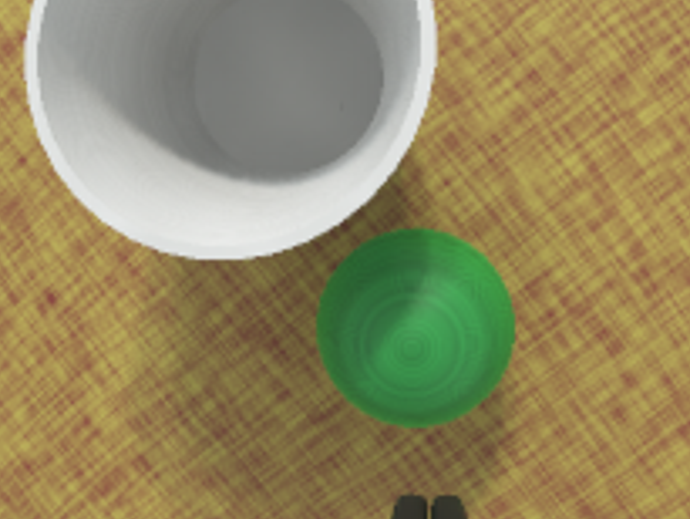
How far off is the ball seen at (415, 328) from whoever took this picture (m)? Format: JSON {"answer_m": 0.217}
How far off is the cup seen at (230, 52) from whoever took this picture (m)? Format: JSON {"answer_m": 0.265}
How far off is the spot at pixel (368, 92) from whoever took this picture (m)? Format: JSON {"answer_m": 0.261}
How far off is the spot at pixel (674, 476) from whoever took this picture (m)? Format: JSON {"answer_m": 0.268}
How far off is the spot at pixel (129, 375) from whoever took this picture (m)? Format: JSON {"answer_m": 0.284}
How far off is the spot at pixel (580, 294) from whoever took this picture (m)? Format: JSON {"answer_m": 0.265}
